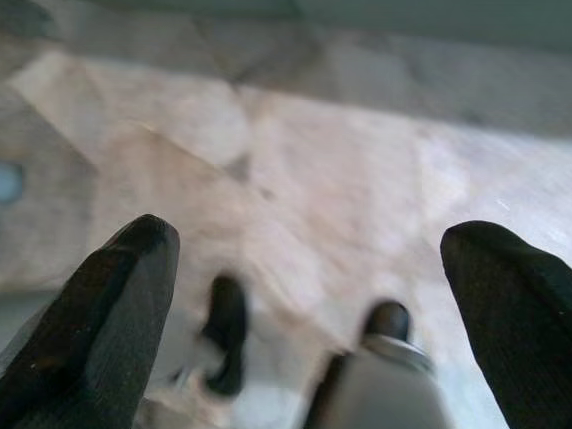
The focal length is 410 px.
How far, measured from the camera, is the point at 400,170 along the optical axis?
0.63 meters

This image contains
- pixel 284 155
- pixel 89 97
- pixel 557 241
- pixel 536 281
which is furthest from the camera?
pixel 89 97

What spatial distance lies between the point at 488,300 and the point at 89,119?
0.90 meters

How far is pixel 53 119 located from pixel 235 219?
493 mm

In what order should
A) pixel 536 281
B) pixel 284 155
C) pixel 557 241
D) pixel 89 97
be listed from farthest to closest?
pixel 89 97
pixel 284 155
pixel 557 241
pixel 536 281

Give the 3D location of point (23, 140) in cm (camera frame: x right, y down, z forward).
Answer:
(-57.5, -16.2, 87.2)

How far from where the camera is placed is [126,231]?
8.7 cm

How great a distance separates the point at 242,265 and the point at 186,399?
24.5 cm

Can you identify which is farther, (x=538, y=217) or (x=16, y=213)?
(x=16, y=213)

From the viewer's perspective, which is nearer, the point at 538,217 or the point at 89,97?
the point at 538,217

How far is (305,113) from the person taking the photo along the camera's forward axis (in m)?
0.68

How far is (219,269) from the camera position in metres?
0.69

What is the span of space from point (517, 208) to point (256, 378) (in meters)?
0.47

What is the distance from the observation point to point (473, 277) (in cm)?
8.9

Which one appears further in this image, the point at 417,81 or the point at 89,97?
the point at 89,97

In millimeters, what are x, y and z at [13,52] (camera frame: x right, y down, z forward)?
(-616, -366, 897)

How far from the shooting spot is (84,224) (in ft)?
2.68

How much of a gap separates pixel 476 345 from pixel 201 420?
686 millimetres

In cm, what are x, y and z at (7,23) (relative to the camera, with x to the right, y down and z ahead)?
(-63.7, -43.7, 90.8)

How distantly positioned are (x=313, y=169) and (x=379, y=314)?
247 millimetres

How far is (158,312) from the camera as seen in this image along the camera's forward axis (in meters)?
0.09

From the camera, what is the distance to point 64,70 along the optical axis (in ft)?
2.82

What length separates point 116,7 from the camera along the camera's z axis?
83.9 cm
